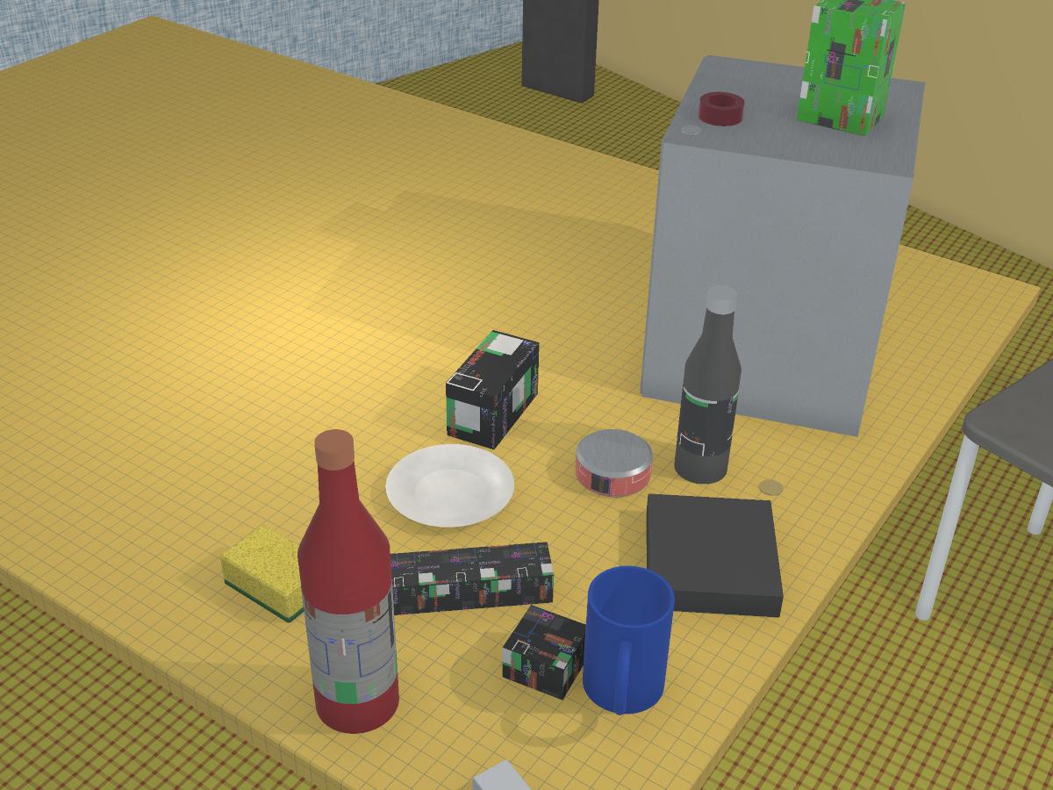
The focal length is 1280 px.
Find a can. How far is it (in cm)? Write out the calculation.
Location: (613, 463)
Edges: (576, 463), (651, 463)
Apparent size = 651 - 576 = 75 px
Physical size ~ 8.2 cm
Distance from the camera = focal length * physical size / apparent size = 1280 * 8.2 / 75 = 139.9 cm
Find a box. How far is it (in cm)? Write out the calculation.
Location: (715, 554)
Edges: (647, 551), (778, 559)
Apparent size = sqrt((778 - 647)**2 + (559 - 551)**2) = 131 px
Physical size ~ 13.1 cm
Distance from the camera = focal length * physical size / apparent size = 1280 * 13.1 / 131 = 128.0 cm
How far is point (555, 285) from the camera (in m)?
1.76
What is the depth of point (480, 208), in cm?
193.8
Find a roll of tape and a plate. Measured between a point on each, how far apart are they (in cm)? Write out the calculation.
Roll of tape: at (721, 109), depth ~ 138.5 cm
Plate: at (449, 485), depth ~ 140.7 cm
Difference in the image plane ~ 50.5 cm
Depth difference = 140.7 - 138.5 = 2.2 cm
Distance = sqrt(difference in the image plane**2 + depth difference**2) = sqrt(50.5**2 + 2.2**2) = 50.5 cm
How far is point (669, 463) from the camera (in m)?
1.45
